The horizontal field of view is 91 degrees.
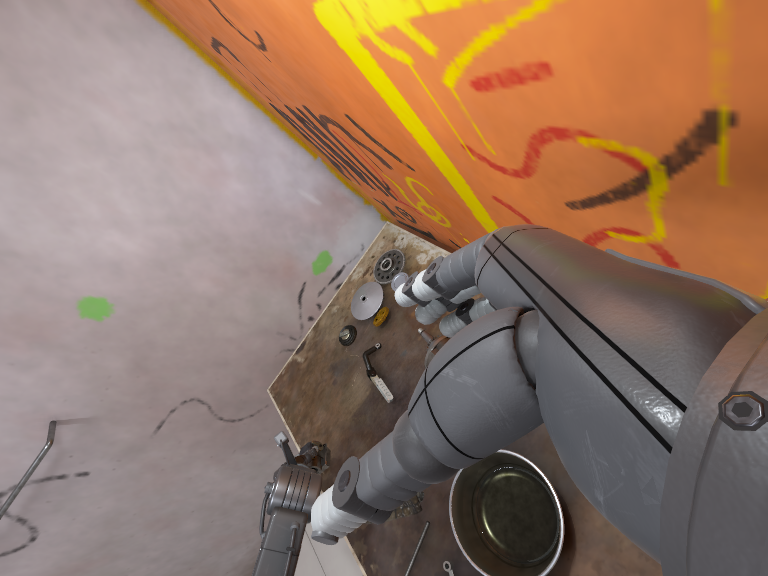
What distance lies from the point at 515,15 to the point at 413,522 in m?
0.80

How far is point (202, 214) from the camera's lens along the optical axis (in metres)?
0.95

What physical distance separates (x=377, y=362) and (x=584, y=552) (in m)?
0.55

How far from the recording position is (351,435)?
91.1 centimetres

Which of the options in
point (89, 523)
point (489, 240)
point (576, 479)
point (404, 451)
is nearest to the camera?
point (576, 479)

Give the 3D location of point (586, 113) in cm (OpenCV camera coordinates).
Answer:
(14.0, -12.0, 25.8)

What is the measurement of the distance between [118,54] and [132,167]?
0.22 meters

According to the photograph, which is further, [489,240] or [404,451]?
[489,240]

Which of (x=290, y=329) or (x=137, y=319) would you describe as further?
(x=290, y=329)

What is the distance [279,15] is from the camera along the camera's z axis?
42.4 centimetres

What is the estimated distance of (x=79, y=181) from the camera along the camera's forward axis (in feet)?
2.61

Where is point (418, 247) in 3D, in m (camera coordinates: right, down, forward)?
(0.096, -0.113, 1.042)

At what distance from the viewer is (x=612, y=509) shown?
0.05 meters

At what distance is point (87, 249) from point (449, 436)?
104.0 cm

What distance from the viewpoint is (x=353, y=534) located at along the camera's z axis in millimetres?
798

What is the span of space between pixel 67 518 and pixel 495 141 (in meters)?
1.50

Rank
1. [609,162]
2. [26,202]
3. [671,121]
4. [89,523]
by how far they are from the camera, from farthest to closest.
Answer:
[89,523]
[26,202]
[609,162]
[671,121]

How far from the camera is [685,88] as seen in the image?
0.646 feet

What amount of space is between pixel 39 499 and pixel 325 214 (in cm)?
111.5

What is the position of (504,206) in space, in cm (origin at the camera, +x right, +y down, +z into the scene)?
(16.3, -11.0, 50.5)

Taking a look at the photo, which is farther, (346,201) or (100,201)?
(346,201)

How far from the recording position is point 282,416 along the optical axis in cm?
109.3

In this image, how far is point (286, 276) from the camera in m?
1.16
